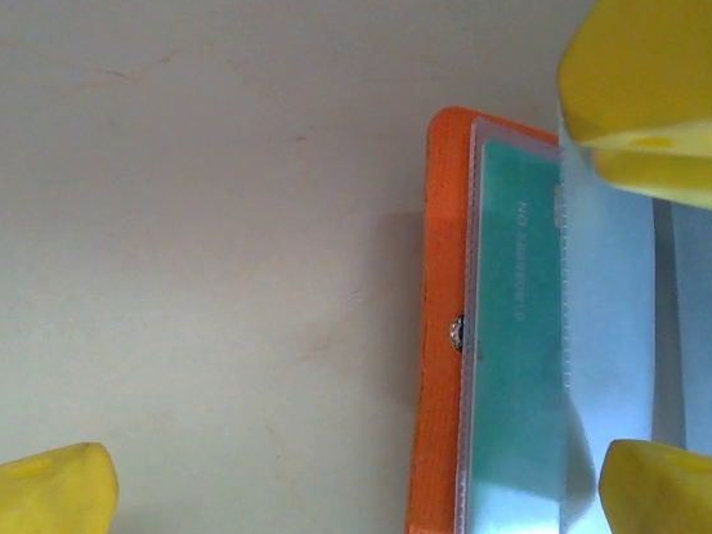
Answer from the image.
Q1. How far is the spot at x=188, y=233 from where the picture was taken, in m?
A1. 0.131 metres

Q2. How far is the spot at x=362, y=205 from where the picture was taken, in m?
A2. 0.140 metres

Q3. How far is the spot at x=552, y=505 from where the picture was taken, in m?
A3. 0.101 metres

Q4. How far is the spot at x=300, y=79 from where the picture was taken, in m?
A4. 0.143 metres

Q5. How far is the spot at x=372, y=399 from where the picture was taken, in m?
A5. 0.131 metres

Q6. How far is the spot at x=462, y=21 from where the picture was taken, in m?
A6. 0.155 metres

